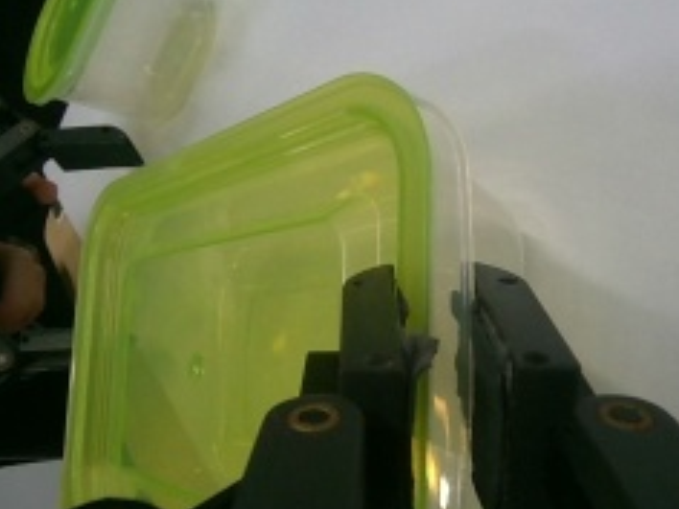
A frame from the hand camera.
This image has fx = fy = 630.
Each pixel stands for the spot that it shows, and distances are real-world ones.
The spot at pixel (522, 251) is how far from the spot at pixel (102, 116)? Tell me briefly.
Just about 34.7 cm.

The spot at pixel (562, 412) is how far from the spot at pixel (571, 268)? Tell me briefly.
Just about 7.6 cm.

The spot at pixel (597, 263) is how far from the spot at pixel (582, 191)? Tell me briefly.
Just about 1.8 cm.

